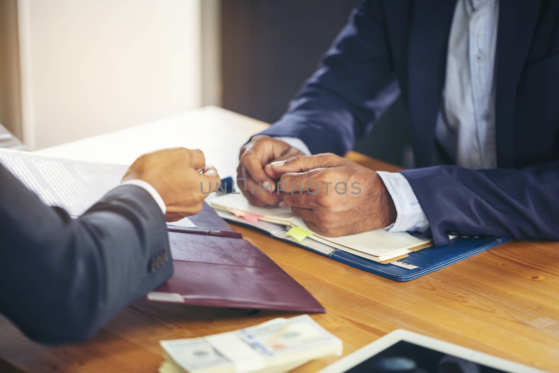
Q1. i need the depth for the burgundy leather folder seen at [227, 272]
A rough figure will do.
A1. 873 mm.

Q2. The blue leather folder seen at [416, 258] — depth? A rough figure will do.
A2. 985 mm.

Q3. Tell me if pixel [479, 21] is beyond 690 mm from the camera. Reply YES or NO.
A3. YES.

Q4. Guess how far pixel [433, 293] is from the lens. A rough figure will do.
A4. 913 mm.

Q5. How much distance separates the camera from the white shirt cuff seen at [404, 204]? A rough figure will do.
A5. 1022 mm.

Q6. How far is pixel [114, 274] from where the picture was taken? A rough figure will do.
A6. 751 mm.

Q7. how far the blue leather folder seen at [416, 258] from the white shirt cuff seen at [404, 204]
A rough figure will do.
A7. 74 mm.

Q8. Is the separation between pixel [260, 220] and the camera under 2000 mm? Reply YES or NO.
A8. YES.

